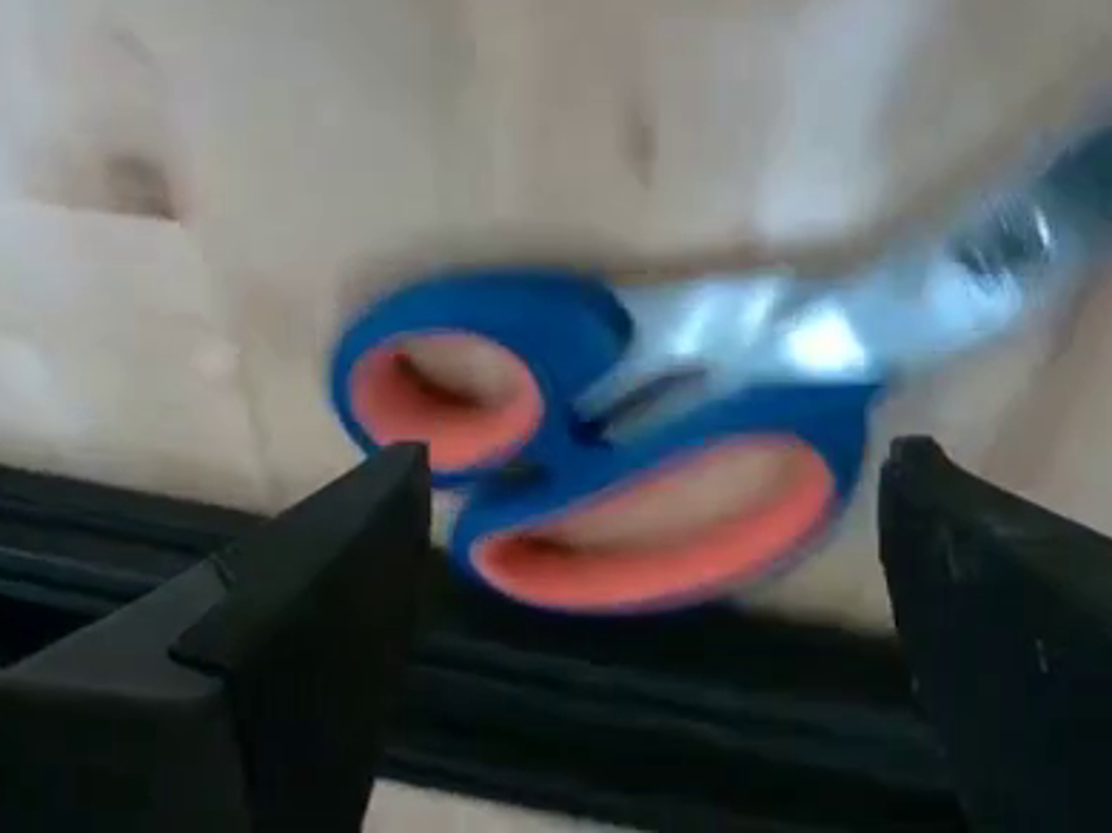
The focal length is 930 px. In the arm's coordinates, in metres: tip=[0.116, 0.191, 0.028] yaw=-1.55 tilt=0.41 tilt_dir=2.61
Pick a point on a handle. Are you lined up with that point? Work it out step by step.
Handle: at (540, 320)
Going straight down, the gripper lands at: (699, 288)
Gap right in the picture ≈ -0.023 m
Gap up in the picture ≈ -0.007 m
Picture right, in the arm's axes = (cos(yaw), sin(yaw)) = (cos(-1.55), sin(-1.55)) = (0.021, -1.000)
Picture up, in the arm's axes = (-sin(yaw), cos(yaw)) = (1.000, 0.021)
Move = gap right × picture right + gap up × picture up = -0.023 × (0.021, -1.000) + (-0.007) × (1.000, 0.021) = (-0.007, 0.023) m
New position = tip + move = (0.116, 0.191) + (-0.007, 0.023) = (0.109, 0.214) m
Distance to move = √((-0.007)² + 0.023²) = 0.024 m
Lined up (within 0.02 m)? 0.024 ≥ 0.02, so no
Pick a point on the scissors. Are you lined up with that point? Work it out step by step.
Scissors: at (665, 377)
Going straight down, the gripper lands at: (699, 288)
Gap right in the picture ≈ -0.003 m
Gap up in the picture ≈ -0.019 m
Picture right, in the arm's axes = (cos(yaw), sin(yaw)) = (cos(-1.55), sin(-1.55)) = (0.021, -1.000)
Picture up, in the arm's axes = (-sin(yaw), cos(yaw)) = (1.000, 0.021)
Move = gap right × picture right + gap up × picture up = -0.003 × (0.021, -1.000) + (-0.019) × (1.000, 0.021) = (-0.019, 0.003) m
New position = tip + move = (0.116, 0.191) + (-0.019, 0.003) = (0.097, 0.194) m
Distance to move = √((-0.019)² + 0.003²) = 0.019 m
Lined up (within 0.02 m)? 0.019 < 0.02, so yes
